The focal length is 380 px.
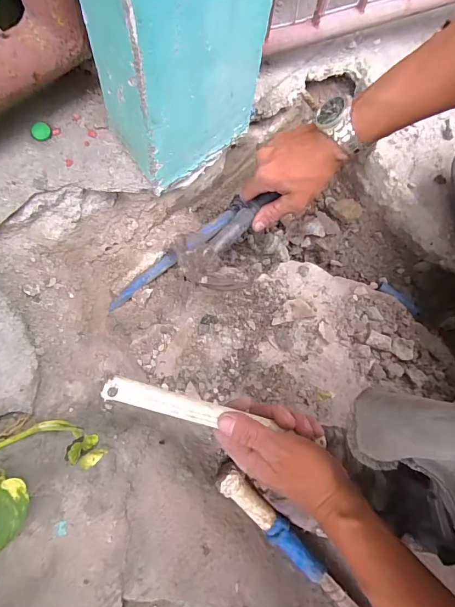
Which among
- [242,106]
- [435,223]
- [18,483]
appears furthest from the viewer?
[435,223]

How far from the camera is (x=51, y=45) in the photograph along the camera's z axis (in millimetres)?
331

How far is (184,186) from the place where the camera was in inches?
19.47

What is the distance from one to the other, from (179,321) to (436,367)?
34.4cm

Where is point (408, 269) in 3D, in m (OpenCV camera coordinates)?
(0.284, -0.055, 0.616)

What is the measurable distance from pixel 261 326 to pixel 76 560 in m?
0.31

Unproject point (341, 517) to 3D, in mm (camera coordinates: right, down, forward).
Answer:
(92, 174, 329)

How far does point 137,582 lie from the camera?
35.3 centimetres

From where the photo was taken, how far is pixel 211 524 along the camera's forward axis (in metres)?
0.40

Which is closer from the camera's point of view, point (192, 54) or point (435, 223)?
point (192, 54)

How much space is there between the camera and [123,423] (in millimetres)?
407

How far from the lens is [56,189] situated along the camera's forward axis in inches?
15.51

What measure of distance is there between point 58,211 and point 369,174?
46.0cm

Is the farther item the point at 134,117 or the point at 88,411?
the point at 88,411

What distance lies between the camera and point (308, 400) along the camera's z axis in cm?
48.8

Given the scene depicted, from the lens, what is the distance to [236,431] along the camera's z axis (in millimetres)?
356

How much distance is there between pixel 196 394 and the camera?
0.46 m

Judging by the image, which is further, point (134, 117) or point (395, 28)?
point (395, 28)

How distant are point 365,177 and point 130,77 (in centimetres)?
42.1

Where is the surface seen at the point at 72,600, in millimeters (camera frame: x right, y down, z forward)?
(-134, 253, 337)

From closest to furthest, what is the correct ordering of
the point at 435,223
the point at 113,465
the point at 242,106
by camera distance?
the point at 113,465
the point at 242,106
the point at 435,223

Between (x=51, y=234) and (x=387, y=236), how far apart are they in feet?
1.64

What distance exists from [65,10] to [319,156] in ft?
0.92
